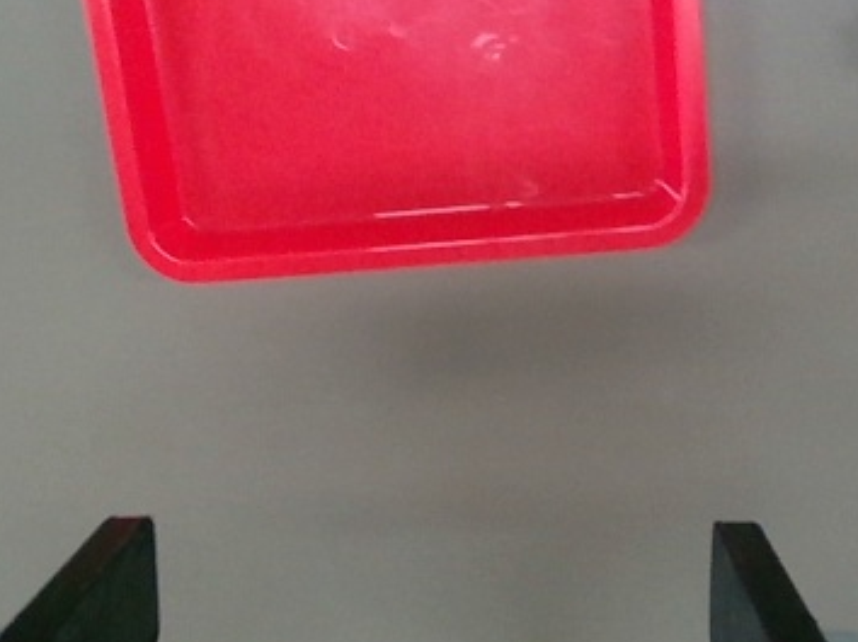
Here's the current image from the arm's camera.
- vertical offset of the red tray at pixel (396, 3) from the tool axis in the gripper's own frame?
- 132 mm up.
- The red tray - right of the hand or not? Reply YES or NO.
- NO.
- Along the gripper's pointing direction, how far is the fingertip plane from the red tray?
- Approximately 381 mm.
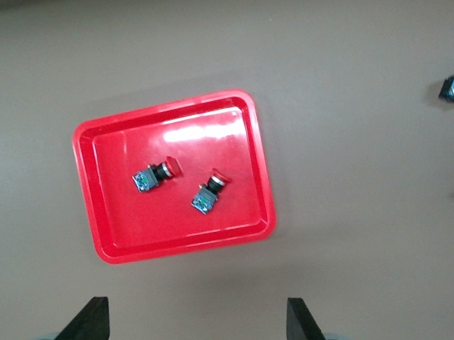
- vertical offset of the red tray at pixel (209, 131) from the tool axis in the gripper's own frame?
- 134 mm up.
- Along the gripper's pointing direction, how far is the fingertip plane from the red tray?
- Approximately 396 mm.
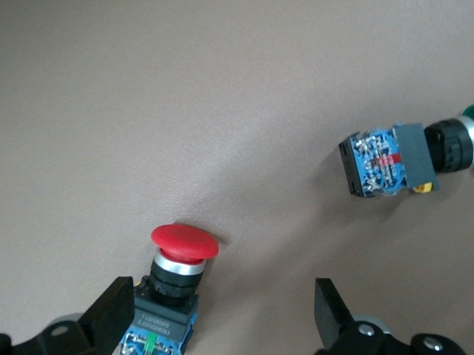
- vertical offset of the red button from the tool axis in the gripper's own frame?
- 21 mm up.
